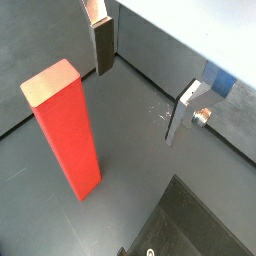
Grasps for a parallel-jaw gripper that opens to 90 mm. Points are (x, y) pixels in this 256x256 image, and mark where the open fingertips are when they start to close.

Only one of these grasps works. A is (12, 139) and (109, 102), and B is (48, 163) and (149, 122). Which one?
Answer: A

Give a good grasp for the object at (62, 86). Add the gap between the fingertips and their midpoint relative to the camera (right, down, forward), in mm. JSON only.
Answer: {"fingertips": [[27, 127], [94, 99]], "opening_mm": 63, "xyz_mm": [-59, -12, 148]}

